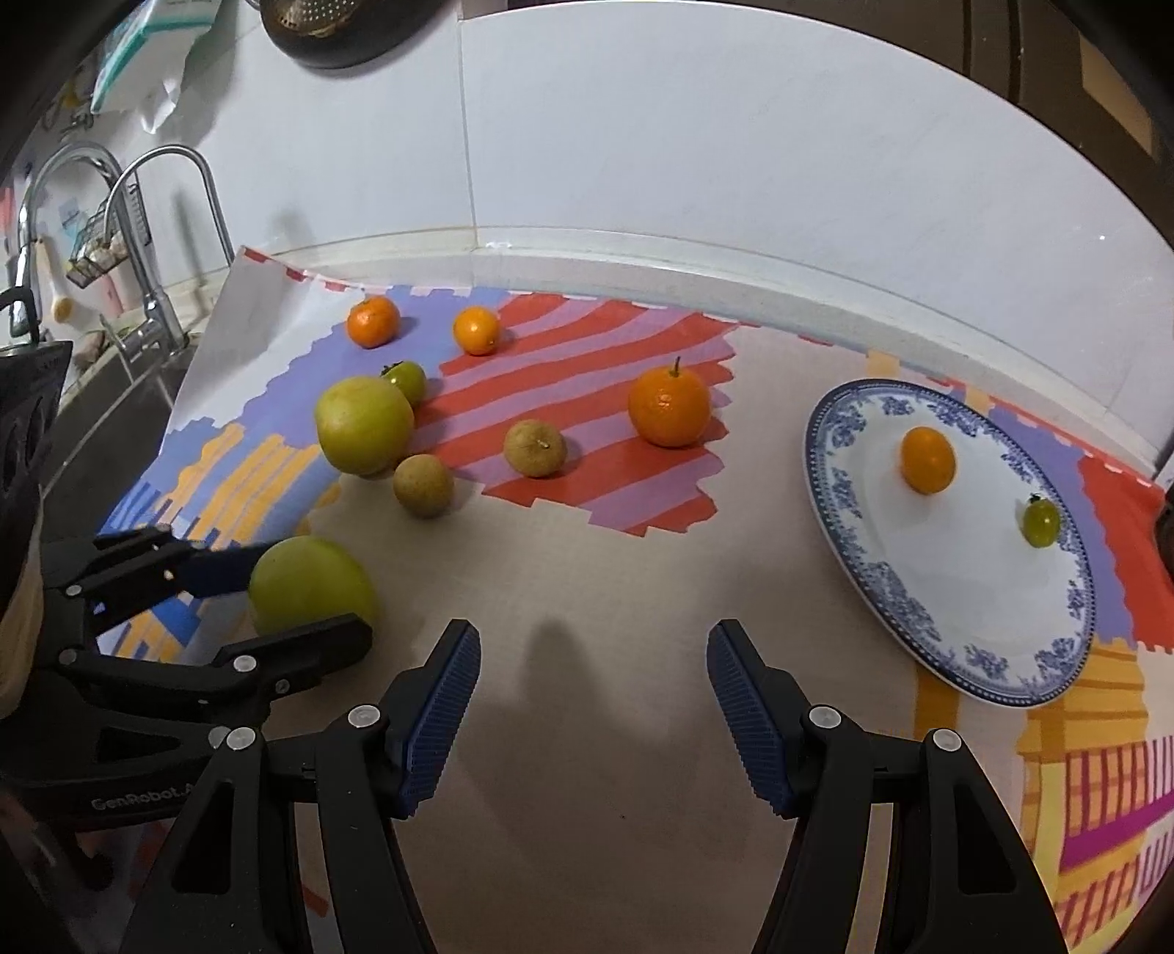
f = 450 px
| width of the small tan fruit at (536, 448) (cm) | 2.7 |
